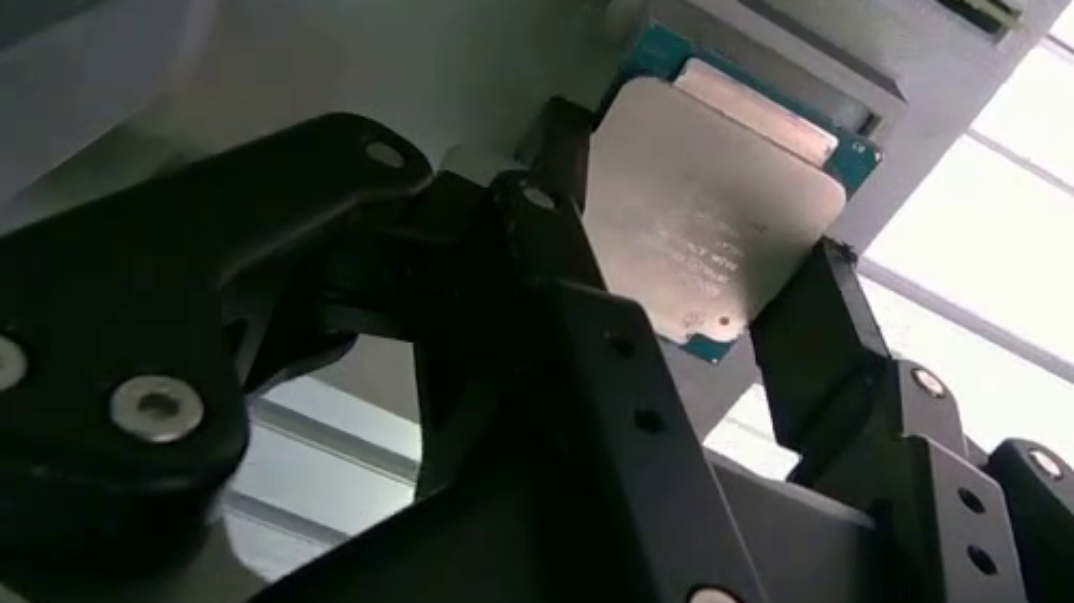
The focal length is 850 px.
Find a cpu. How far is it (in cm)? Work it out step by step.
Pixel: (711, 201)
Endpoints: (590, 140), (802, 260)
Apparent span = √((802 − 590)² + (260 − 140)²) = 244 px
True span ≈ 4.2 cm
Depth = focal length × true span / apparent span = 850 × 4.2 / 244 = 14.6 cm
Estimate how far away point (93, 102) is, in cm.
14.2
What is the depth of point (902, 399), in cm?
11.1
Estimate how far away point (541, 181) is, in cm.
11.5
